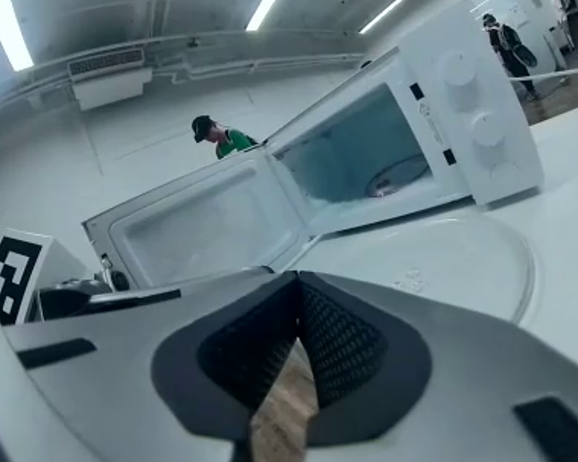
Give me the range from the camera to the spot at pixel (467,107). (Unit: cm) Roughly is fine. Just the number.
19
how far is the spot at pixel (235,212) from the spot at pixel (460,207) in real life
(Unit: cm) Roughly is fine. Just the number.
37
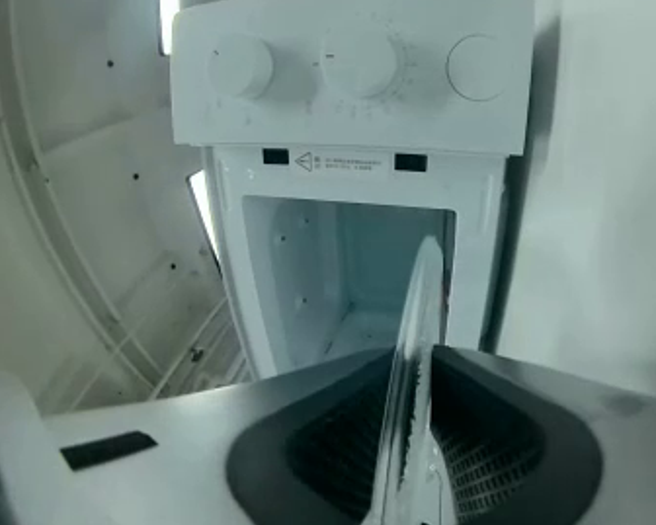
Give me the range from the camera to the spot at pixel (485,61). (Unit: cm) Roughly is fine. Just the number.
11
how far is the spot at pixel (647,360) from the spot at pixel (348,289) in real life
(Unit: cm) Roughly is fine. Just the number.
48
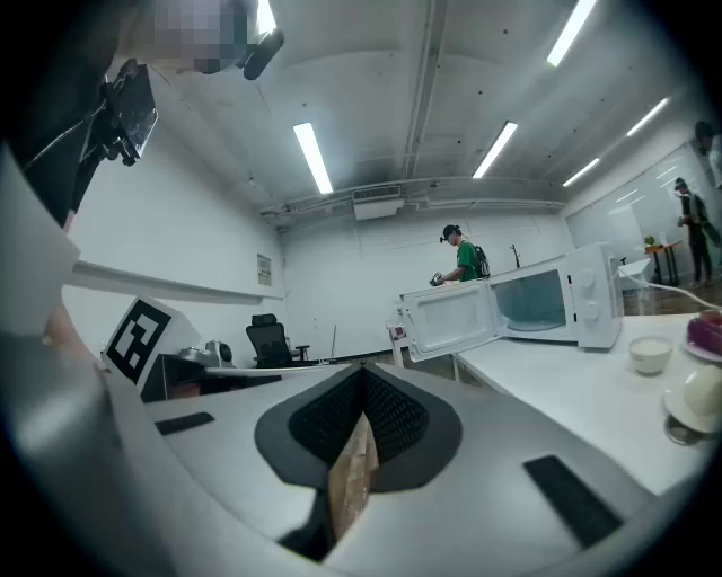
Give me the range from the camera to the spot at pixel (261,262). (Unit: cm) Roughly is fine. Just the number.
284
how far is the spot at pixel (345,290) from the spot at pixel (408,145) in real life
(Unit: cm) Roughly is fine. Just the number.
286
